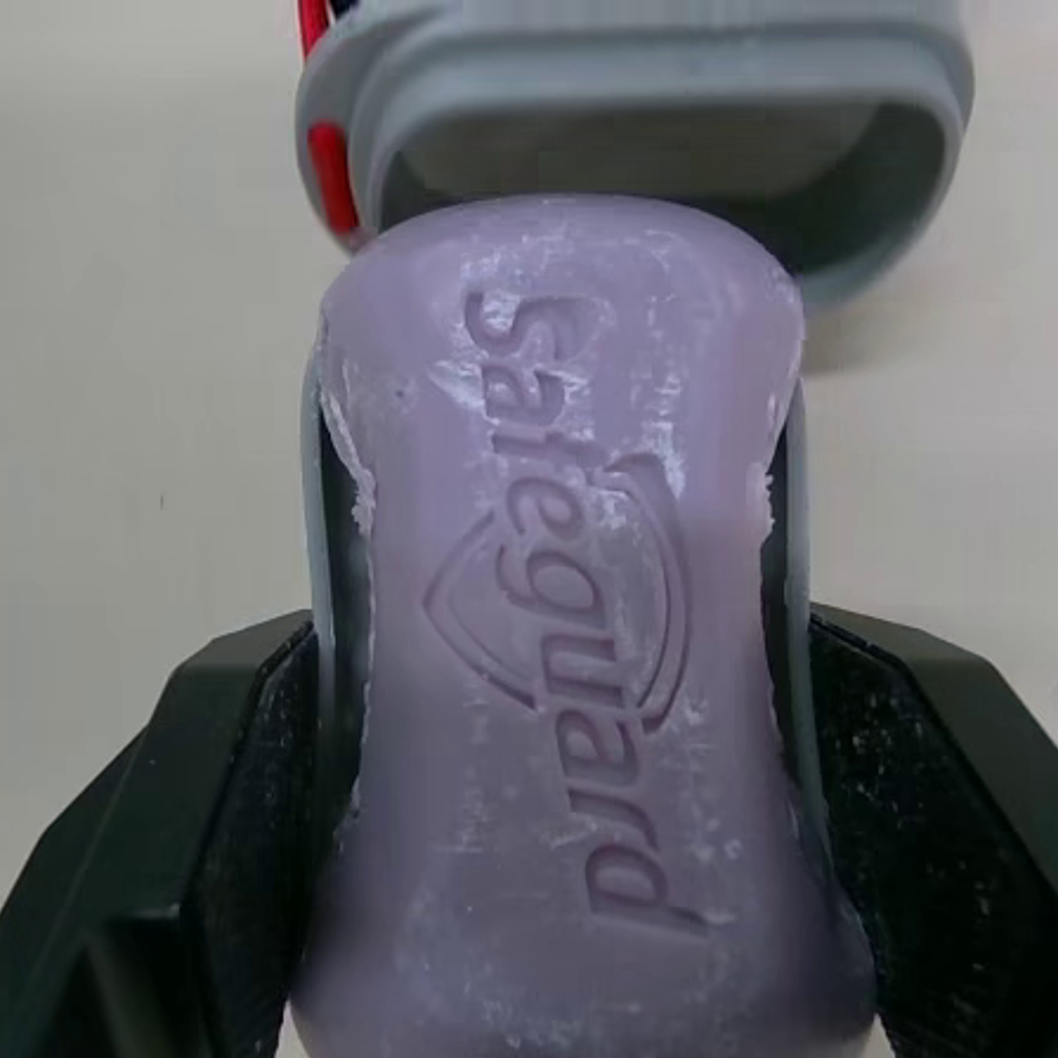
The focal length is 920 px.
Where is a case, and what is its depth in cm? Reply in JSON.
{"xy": [655, 98], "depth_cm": 7.7}
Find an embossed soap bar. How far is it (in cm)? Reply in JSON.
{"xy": [570, 709], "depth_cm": 7.1}
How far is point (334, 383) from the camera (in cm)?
8.3
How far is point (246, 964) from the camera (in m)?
0.064
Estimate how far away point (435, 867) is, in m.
0.071
